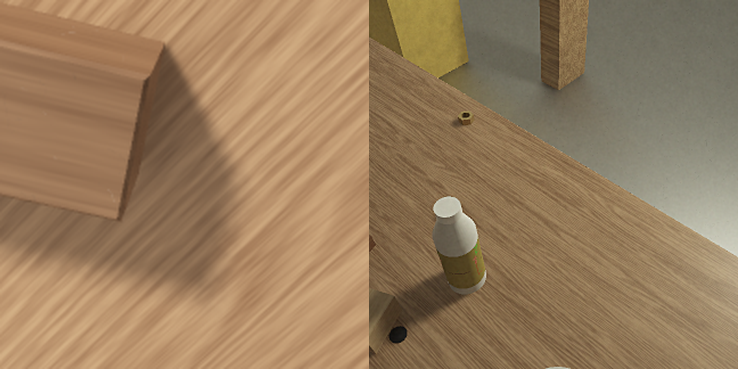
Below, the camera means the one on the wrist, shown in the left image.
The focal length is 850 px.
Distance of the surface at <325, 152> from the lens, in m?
0.193 meters

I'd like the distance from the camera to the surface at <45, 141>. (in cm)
17.0 centimeters

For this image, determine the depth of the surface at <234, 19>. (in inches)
7.2 inches

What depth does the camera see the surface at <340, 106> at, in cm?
18.8 centimeters

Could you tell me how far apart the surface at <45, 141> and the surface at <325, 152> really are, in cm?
6.3 centimeters

